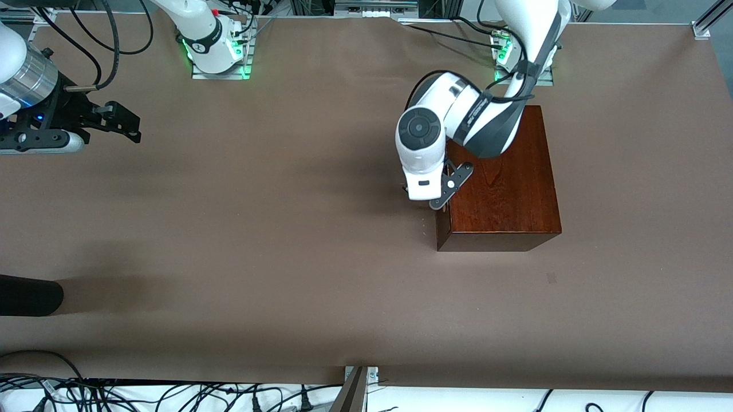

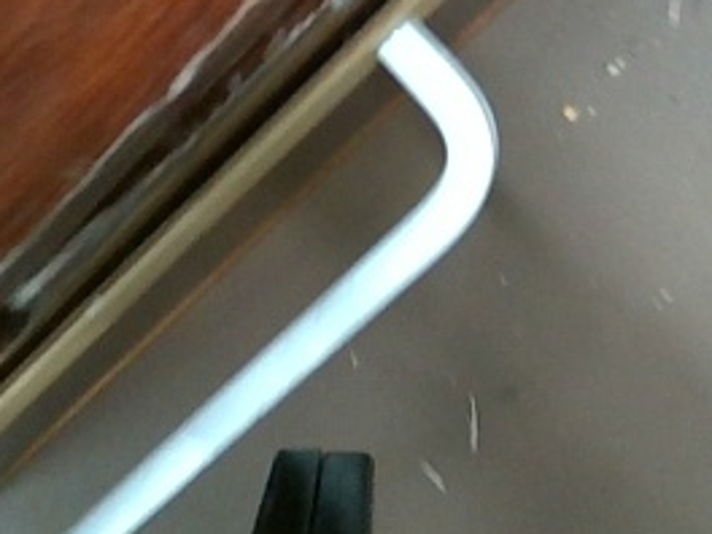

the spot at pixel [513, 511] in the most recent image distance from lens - 34.3cm
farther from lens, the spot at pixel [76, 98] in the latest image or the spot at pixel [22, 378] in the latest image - The spot at pixel [22, 378] in the latest image
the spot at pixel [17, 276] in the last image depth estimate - 13.3cm
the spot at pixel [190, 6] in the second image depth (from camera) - 11.3cm
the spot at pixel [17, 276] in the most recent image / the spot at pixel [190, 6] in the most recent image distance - 4.3cm
